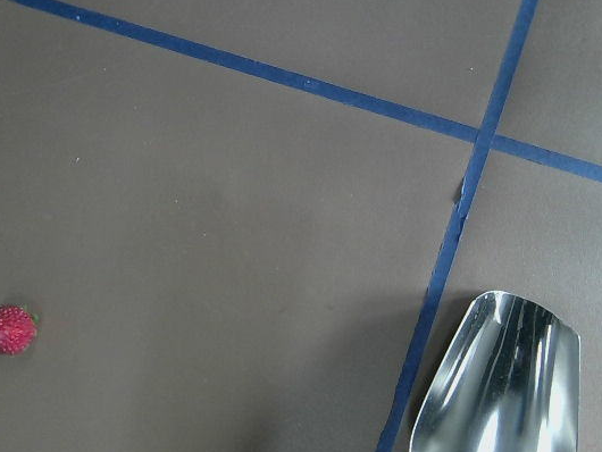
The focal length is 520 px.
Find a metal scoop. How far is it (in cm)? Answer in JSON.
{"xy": [494, 433], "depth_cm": 32.5}
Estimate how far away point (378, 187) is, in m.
0.348
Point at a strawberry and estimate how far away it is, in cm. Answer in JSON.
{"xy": [9, 325], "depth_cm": 33.5}
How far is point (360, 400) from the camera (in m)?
0.348
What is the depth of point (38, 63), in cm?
35.8
